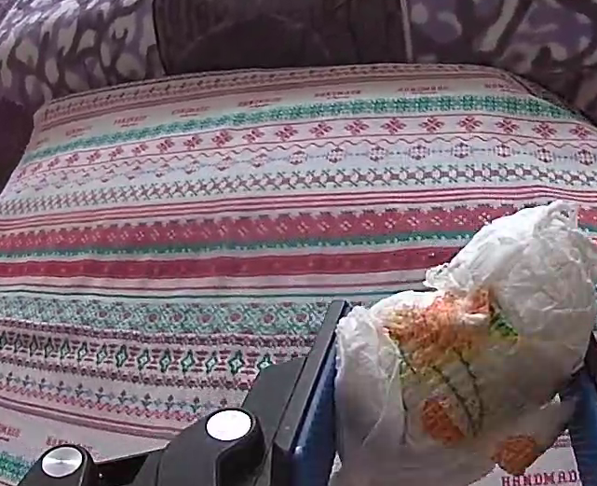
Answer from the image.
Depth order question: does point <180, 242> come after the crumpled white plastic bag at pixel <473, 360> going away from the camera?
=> Yep.
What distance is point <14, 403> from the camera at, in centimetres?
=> Approx. 37.0 centimetres.
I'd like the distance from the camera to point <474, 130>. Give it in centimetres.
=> Approx. 39.6 centimetres.
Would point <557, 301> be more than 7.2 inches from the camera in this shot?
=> Nope.
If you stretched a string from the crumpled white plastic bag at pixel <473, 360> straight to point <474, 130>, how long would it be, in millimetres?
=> Approx. 339 millimetres.
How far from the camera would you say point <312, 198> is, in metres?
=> Approx. 0.387 metres.
